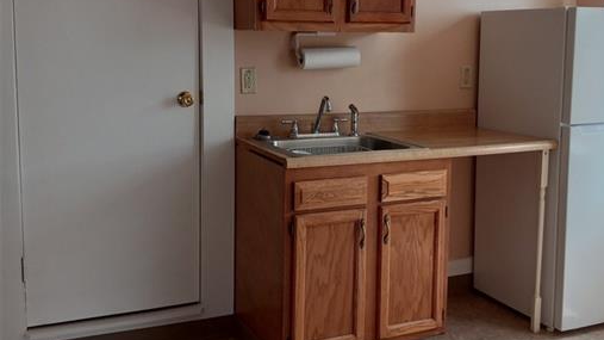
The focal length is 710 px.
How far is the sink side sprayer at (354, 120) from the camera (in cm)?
335.5
